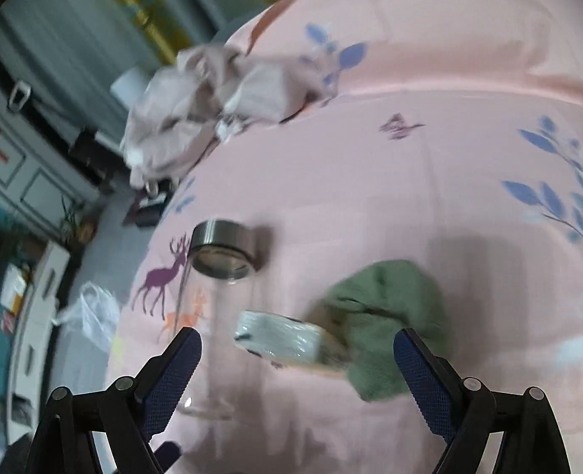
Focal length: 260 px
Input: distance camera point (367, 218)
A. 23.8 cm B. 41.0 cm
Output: A. 23.8 cm
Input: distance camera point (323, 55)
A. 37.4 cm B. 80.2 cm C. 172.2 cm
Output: A. 37.4 cm
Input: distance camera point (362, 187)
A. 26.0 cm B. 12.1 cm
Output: A. 26.0 cm
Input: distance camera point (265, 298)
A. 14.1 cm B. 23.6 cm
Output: B. 23.6 cm
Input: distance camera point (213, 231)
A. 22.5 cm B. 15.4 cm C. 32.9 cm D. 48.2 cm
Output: A. 22.5 cm
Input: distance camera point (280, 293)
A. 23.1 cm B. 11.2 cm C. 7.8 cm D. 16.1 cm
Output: A. 23.1 cm
